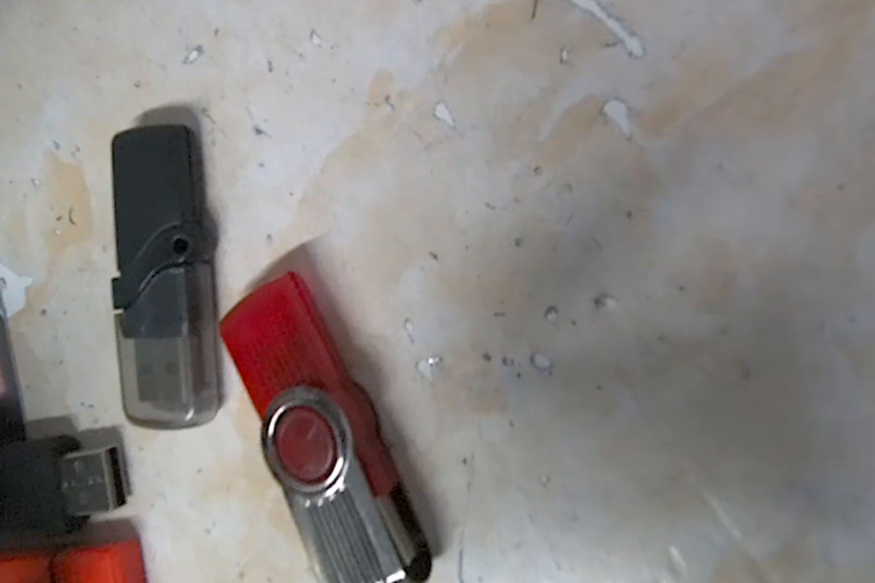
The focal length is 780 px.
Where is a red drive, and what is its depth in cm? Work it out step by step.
Location: (327, 451)
Edge pixels: (268, 464), (377, 417)
Size in the image = sqrt((377 - 268)^2 + (464 - 417)^2) = 119 px
True size ≈ 2.1 cm
Distance from the camera = focal length * true size / size in the image = 780 * 2.1 / 119 = 13.8 cm
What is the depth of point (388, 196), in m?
0.139
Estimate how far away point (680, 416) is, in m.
0.121
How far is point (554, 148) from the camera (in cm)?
12.8
